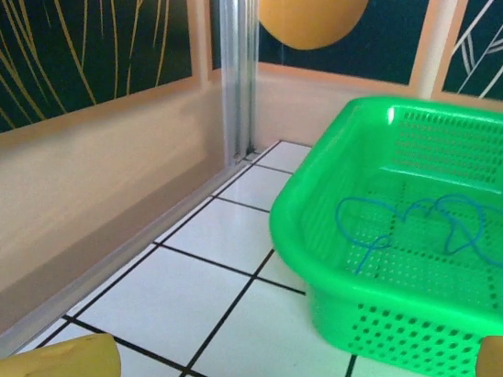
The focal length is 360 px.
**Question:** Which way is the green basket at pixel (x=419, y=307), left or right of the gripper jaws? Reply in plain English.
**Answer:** The lateral correction needed for the green basket at pixel (x=419, y=307) is to the right.

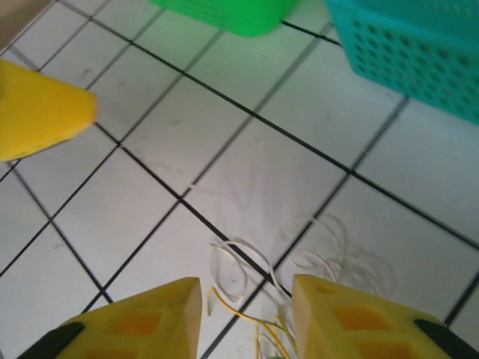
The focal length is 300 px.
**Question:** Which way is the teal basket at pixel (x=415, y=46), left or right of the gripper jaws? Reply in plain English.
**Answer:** The lateral correction needed for the teal basket at pixel (x=415, y=46) is to the right.

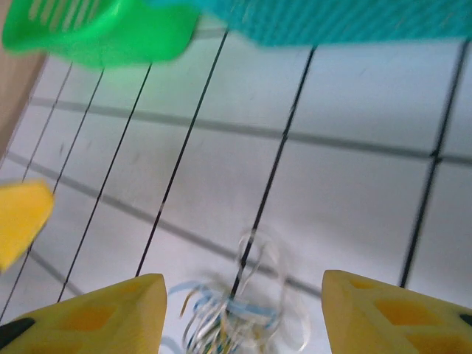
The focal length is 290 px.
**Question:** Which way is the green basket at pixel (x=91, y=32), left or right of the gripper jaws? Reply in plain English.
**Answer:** The lateral correction needed for the green basket at pixel (x=91, y=32) is to the left.

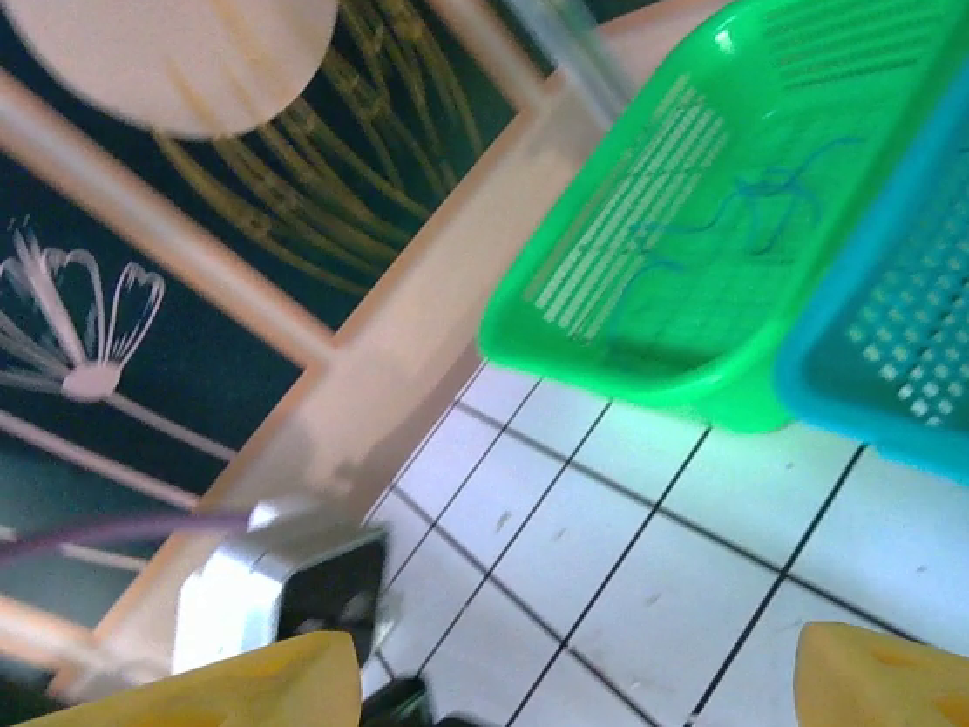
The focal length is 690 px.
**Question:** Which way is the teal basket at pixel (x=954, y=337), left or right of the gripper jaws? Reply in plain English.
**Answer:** The lateral correction needed for the teal basket at pixel (x=954, y=337) is to the right.

